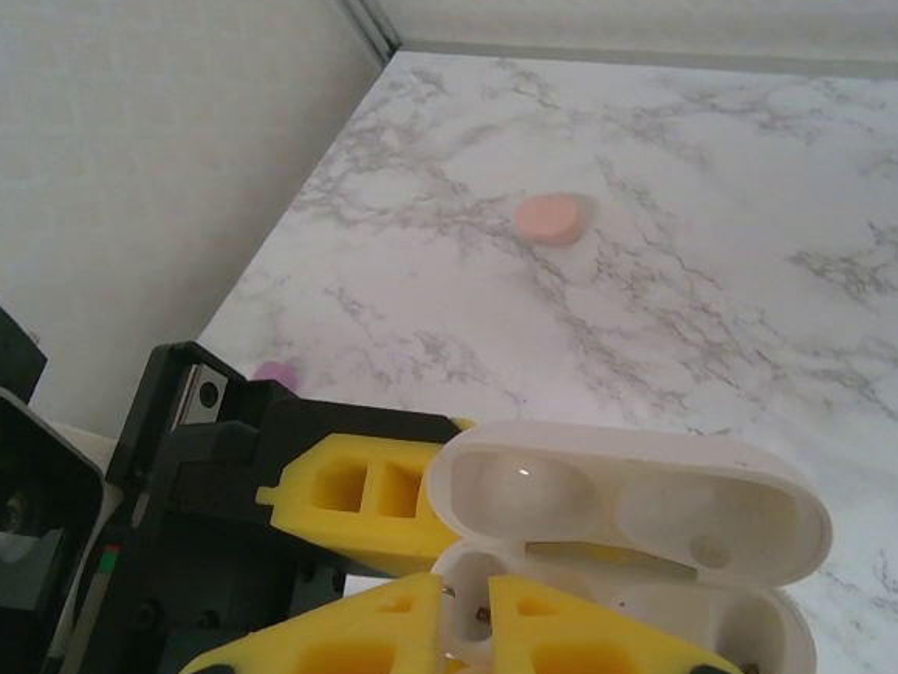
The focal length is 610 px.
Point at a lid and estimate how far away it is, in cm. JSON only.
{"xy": [714, 505], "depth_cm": 9.2}
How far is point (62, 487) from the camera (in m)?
0.089
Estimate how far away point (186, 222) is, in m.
0.723
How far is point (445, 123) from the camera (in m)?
0.680
